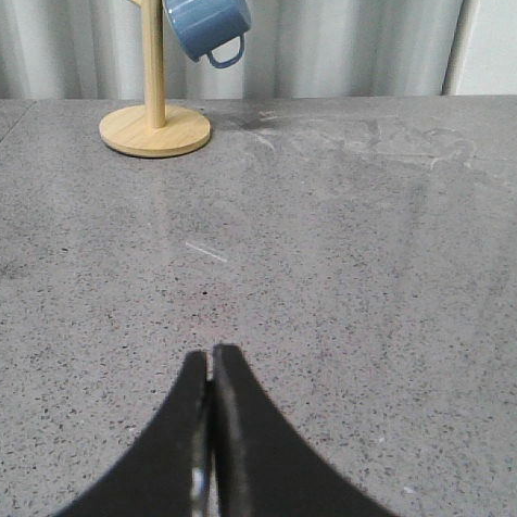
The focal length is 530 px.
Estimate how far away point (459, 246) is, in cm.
42.8
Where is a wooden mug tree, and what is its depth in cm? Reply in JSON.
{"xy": [155, 128], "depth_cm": 60.0}
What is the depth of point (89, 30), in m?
0.71
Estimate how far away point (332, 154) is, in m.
0.57
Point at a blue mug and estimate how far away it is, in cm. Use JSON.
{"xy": [206, 22], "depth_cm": 51.8}
